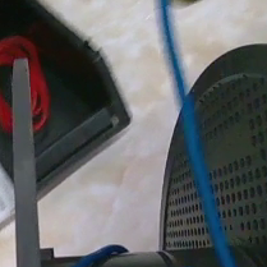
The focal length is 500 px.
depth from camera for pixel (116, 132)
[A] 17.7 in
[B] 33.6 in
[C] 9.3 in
A
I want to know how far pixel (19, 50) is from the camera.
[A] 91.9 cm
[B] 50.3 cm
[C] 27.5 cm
B
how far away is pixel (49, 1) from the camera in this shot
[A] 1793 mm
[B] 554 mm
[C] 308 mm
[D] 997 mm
B
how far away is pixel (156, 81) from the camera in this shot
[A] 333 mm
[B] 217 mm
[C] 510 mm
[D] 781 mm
C
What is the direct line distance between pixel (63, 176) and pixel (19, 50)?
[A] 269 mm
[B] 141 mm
B
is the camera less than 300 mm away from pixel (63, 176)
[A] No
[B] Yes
A
